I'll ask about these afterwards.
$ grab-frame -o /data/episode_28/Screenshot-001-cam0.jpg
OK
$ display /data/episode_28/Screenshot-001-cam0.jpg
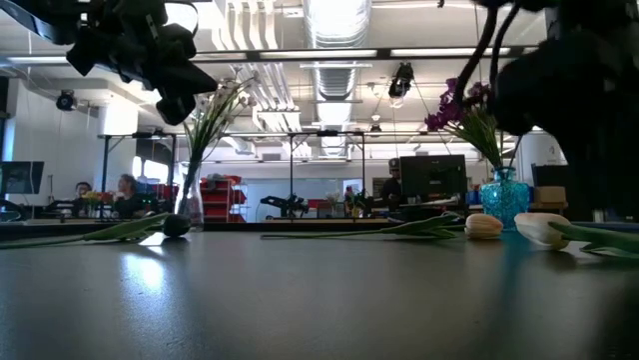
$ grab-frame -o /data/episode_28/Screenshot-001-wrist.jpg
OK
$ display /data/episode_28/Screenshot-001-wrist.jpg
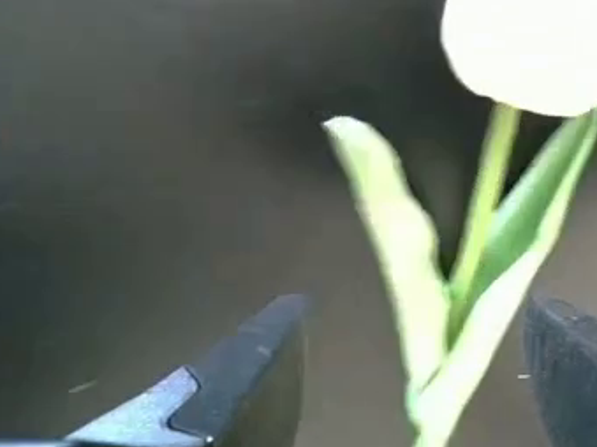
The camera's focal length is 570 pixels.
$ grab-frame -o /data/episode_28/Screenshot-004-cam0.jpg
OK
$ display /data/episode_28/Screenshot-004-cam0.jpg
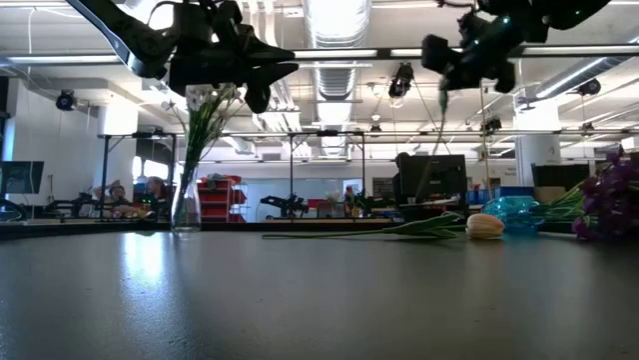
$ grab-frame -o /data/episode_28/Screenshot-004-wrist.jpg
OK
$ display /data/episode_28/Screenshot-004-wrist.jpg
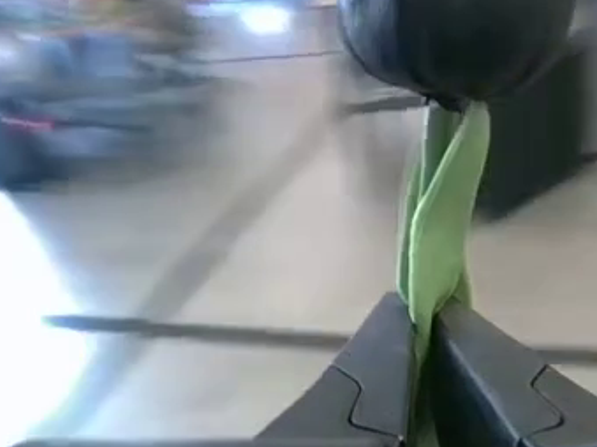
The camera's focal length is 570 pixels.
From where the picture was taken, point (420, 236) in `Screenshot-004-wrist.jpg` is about 94mm away.
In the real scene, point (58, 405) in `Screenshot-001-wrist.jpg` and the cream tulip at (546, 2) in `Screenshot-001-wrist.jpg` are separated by 176mm, point to point.
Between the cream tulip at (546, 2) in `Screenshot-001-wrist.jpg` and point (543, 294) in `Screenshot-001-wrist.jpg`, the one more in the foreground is the cream tulip at (546, 2) in `Screenshot-001-wrist.jpg`.
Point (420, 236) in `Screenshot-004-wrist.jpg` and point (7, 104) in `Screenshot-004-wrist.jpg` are 3883mm apart.
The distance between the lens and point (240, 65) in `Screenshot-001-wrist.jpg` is 129mm.
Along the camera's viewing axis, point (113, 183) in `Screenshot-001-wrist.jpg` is 149mm out.
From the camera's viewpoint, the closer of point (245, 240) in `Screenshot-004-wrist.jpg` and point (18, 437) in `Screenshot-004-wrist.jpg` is point (18, 437) in `Screenshot-004-wrist.jpg`.
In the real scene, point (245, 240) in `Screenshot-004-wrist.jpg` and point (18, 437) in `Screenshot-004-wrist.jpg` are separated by 1110mm, point to point.
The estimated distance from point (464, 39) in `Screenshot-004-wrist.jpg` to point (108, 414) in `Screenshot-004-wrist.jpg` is 1895mm.
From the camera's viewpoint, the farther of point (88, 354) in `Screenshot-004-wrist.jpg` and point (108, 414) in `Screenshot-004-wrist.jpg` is point (88, 354) in `Screenshot-004-wrist.jpg`.
